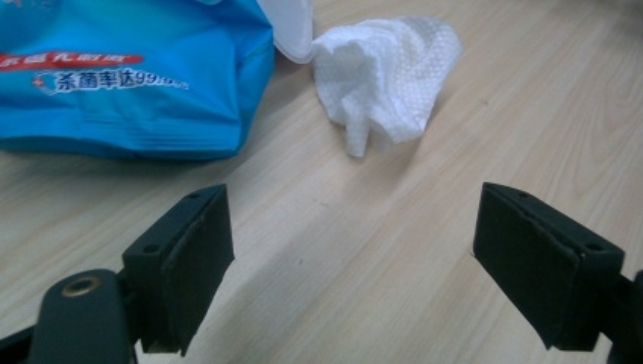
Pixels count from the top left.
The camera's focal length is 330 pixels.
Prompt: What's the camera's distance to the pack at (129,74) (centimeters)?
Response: 12.5 cm

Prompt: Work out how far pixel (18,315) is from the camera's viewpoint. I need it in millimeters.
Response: 116 mm

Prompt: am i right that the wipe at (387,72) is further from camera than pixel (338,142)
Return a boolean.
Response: False

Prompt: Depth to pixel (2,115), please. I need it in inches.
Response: 4.6 in

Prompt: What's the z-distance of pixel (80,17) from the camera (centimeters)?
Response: 13.1 cm

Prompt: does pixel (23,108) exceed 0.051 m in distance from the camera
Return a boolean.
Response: True

